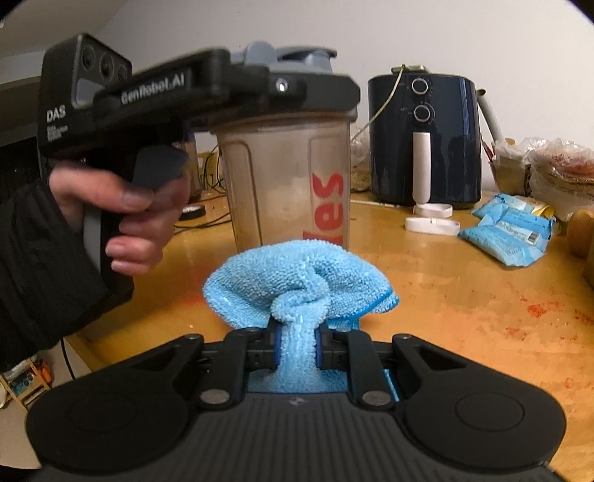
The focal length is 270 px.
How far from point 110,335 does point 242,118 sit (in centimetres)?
23.2

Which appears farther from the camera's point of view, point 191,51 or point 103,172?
point 191,51

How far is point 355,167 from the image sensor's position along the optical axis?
33.78 inches

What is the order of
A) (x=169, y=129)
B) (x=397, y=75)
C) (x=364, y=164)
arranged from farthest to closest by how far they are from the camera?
(x=364, y=164), (x=397, y=75), (x=169, y=129)

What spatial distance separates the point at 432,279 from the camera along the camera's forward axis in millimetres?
273

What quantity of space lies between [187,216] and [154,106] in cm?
55.4

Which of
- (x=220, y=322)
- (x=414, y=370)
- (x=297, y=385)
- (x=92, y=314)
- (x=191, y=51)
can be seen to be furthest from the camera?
(x=191, y=51)

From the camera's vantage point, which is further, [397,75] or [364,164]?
[364,164]

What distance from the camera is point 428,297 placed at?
0.24 meters

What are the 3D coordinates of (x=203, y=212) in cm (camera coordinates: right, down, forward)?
(-21.7, -9.3, 62.9)

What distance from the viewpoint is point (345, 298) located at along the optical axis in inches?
4.95

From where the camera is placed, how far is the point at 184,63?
0.251 ft

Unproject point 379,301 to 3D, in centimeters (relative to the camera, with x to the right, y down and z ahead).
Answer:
(4.1, 2.4, 12.7)

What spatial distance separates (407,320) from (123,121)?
0.24 metres

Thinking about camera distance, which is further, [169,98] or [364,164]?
[364,164]

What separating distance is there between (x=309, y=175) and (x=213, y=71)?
81 mm

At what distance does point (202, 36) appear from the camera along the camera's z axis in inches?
42.20

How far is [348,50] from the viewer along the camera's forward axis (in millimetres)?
841

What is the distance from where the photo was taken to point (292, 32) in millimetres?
894

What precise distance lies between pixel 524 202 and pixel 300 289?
0.51 metres

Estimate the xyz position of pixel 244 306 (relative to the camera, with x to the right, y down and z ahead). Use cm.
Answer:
(-2.4, 2.6, 12.8)

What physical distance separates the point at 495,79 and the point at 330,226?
1.02 meters

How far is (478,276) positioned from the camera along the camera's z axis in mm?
266
